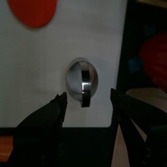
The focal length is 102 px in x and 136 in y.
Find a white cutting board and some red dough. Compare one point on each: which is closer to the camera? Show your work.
White cutting board: pixel (39, 72), depth ≈ 20.6 cm
Red dough: pixel (32, 10), depth ≈ 18.0 cm
Compare the depths: 18.0 < 20.6
Answer: red dough
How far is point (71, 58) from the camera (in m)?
0.209
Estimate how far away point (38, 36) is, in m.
0.192
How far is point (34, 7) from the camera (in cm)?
17.9
